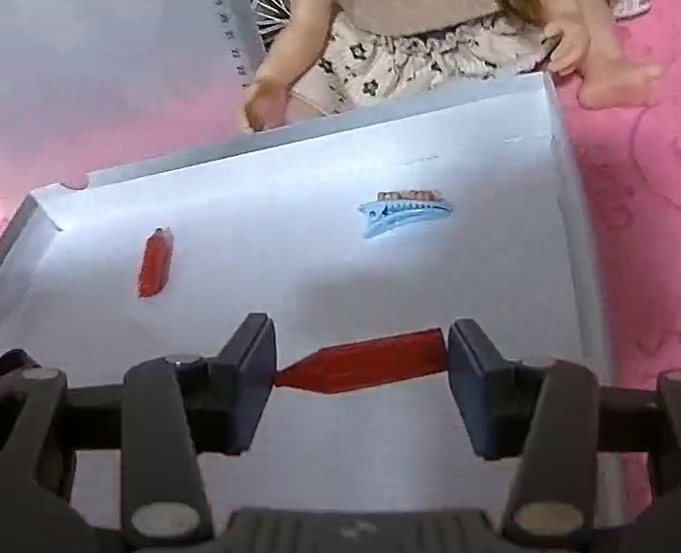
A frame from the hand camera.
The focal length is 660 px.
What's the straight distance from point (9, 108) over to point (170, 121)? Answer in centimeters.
12.1
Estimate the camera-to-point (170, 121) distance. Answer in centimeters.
37.0
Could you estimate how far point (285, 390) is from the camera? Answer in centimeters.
24.4
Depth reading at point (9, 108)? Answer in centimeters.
38.4
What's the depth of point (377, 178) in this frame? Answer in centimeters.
29.8
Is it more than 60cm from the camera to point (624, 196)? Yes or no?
no
